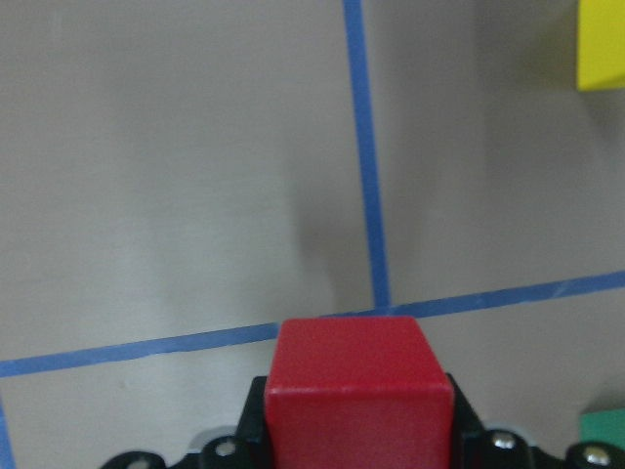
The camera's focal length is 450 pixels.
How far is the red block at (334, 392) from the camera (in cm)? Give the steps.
True size ≈ 5.1 cm
Endpoints: (265, 392), (453, 392)
Size in pixels = 453 - 265 = 188 px
Distance from the camera = focal length · true size / size in pixels = 450 · 5.1 / 188 = 12.2 cm
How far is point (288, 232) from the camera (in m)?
0.25
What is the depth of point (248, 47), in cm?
23.9
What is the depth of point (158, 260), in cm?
25.5
